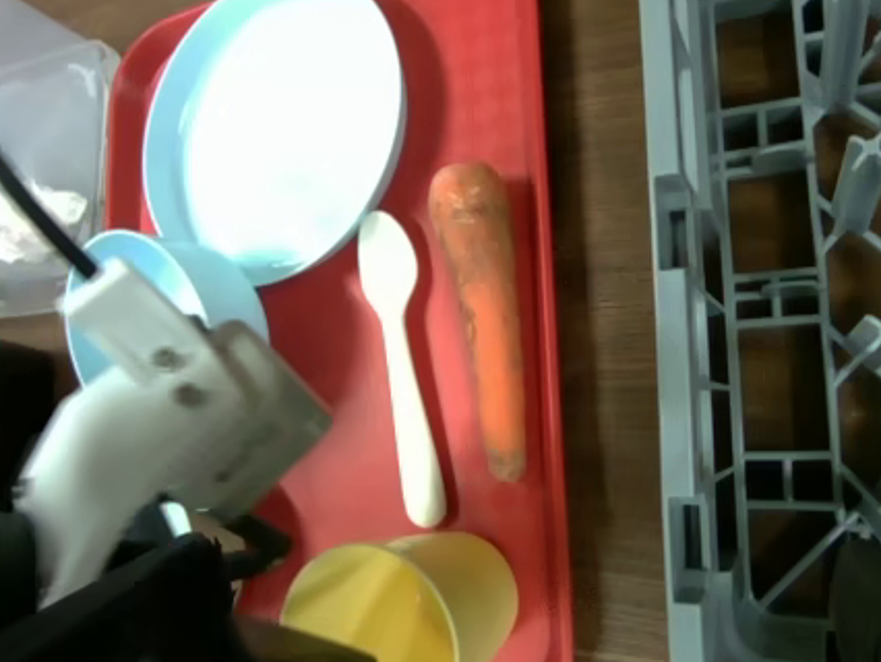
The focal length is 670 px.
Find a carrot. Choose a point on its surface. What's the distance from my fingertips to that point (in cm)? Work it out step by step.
Where the fingertips would meet: at (523, 570), depth ≈ 9.5 cm
Carrot: at (470, 193), depth ≈ 29.8 cm
Ahead = object depth − fingertip depth = 29.8 − 9.5 = 20.3 cm
Right of the fingertips ≈ -2.4 cm
Down from the fingertips ≈ -9.2 cm
Total distance = √(ahead² + right² + down²) = √(20.3² + (-2.4)² + (-9.2)²) = 22.4 cm
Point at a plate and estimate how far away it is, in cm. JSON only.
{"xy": [276, 118], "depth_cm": 39.1}
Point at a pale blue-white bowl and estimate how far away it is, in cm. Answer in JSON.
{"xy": [203, 282], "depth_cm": 32.1}
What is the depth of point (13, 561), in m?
0.166
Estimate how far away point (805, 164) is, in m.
0.265
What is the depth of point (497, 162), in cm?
33.4
